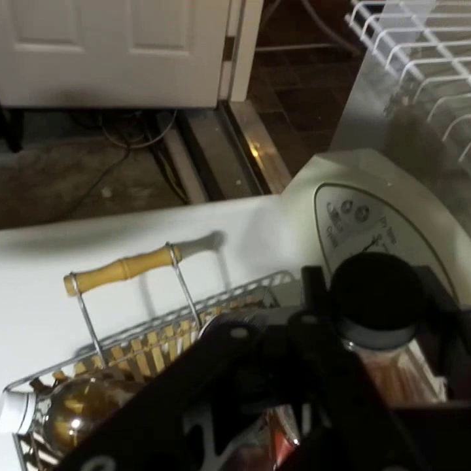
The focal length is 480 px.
Interpolating halfway from the wooden basket handle toward the black cap at (376, 292), is the new point to the left or right of where you started? Answer: Right.
To tow the black cap at (376, 292) toward the nearer side edge of the picture, do you pull it right? Answer: Yes.
Suppose someone stood far beyond both objects, looking straight back toward the camera. Which would be nearer to them, the wooden basket handle or the black cap at (376, 292)? Answer: The wooden basket handle.
